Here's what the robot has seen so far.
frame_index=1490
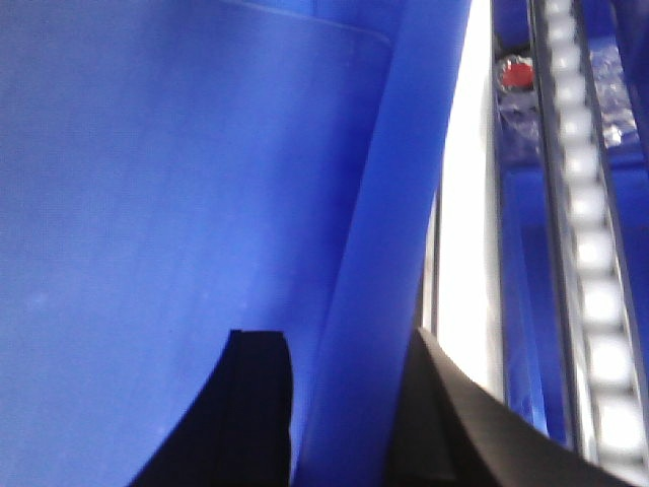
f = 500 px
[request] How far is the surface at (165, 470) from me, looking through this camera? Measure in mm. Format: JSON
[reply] {"result_mm": 68}
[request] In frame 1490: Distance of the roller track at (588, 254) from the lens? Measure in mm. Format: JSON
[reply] {"result_mm": 344}
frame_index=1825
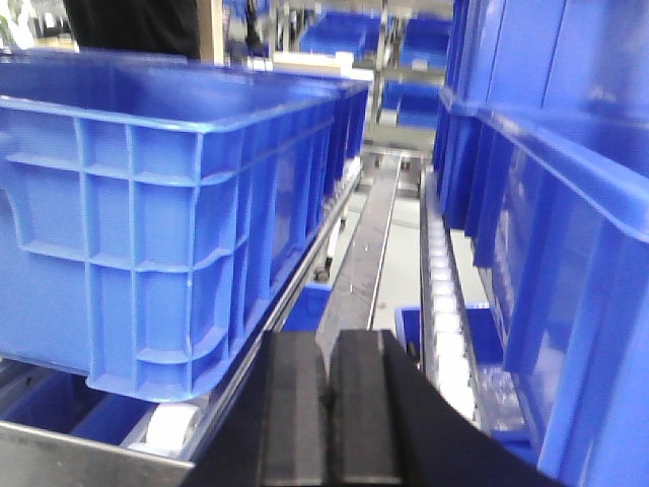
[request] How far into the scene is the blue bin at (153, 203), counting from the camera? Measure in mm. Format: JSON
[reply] {"result_mm": 254}
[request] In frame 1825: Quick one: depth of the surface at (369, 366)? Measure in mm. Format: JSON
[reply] {"result_mm": 96}
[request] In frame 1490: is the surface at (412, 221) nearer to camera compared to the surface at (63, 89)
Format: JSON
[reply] {"result": true}
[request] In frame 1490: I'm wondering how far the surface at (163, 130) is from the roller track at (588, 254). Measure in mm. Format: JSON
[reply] {"result_mm": 288}
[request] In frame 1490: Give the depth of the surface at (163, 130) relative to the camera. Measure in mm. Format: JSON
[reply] {"result_mm": 286}
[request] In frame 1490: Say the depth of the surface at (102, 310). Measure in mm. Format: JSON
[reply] {"result_mm": 252}
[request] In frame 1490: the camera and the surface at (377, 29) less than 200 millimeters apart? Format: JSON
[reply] {"result": false}
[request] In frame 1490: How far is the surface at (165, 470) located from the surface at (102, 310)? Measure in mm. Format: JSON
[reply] {"result_mm": 205}
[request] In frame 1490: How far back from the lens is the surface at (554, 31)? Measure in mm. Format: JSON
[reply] {"result_mm": 456}
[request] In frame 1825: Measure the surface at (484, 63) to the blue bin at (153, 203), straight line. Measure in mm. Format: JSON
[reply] {"result_mm": 494}
